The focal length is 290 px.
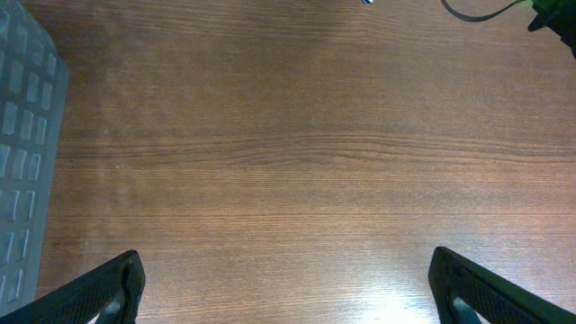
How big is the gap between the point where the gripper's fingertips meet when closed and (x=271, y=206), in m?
0.265

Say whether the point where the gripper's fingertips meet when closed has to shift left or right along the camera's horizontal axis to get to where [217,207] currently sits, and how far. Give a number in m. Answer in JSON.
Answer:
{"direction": "left", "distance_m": 0.084}

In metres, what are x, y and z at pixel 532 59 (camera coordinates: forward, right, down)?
(0.442, 0.373, -0.158)

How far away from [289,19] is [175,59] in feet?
0.528

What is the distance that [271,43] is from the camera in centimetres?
39.0

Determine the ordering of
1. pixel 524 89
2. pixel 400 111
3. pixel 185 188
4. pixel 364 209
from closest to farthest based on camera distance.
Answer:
pixel 185 188
pixel 364 209
pixel 400 111
pixel 524 89

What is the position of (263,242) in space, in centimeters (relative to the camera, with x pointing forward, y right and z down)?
(35.1, -3.0, 9.6)

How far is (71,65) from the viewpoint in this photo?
1.153 ft

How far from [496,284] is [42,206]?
0.402m

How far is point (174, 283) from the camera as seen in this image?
0.331 metres

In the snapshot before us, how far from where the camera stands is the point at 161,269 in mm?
332

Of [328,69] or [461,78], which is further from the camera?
[461,78]

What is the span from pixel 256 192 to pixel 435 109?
0.273 metres

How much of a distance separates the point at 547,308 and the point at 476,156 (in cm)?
40.3

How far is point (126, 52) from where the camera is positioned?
36.3 cm

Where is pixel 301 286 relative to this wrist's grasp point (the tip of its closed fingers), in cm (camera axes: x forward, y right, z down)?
(25.4, 1.6, 11.5)

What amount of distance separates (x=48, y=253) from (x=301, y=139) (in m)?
0.315

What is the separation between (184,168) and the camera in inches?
13.83

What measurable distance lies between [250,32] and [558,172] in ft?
1.576

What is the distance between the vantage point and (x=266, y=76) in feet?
1.255

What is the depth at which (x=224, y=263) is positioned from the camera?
1.121ft

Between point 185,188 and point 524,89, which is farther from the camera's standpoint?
point 524,89

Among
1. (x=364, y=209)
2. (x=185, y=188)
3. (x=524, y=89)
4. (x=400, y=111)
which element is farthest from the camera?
(x=524, y=89)

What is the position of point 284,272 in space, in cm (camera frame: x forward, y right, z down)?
(34.9, -0.5, 13.1)

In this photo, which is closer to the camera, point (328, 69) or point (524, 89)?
point (328, 69)

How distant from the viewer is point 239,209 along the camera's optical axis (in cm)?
35.3

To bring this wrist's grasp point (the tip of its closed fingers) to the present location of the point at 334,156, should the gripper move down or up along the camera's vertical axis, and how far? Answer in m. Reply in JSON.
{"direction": "up", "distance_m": 0.042}
